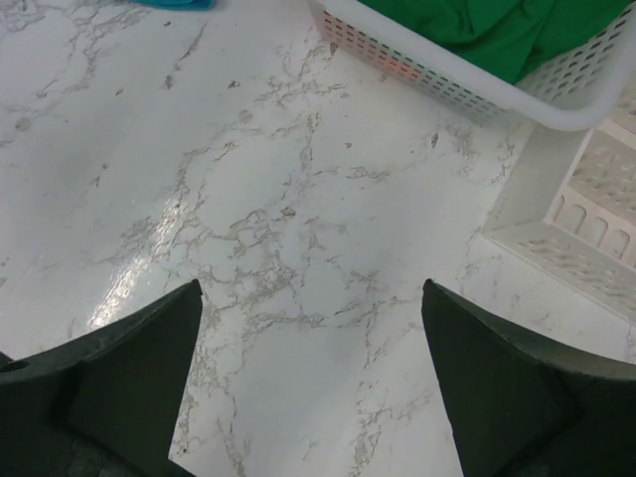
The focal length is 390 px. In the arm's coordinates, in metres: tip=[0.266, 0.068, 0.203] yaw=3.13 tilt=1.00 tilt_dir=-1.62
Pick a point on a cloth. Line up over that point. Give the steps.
Cloth: at (507, 37)
Where the gripper would land: (300, 293)
Offset right in the image ≈ 0.163 m
Offset up in the image ≈ 0.200 m
Image right, in the arm's axes = (cos(yaw), sin(yaw)) = (cos(3.13), sin(3.13)) = (-1.000, 0.012)
Image up, in the arm's axes = (-sin(yaw), cos(yaw)) = (-0.012, -1.000)
Move = offset right · image right + offset up · image up = 0.163 · (-1.000, 0.012) + 0.200 · (-0.012, -1.000) = (-0.165, -0.198) m
Goal = tip + move = (0.266, 0.068) + (-0.165, -0.198) = (0.101, -0.130) m
Length of the move = √((-0.165)² + (-0.198)²) = 0.258 m
Lined up to begin with (within 0.02 m)? 0.258 ≥ 0.02, so no
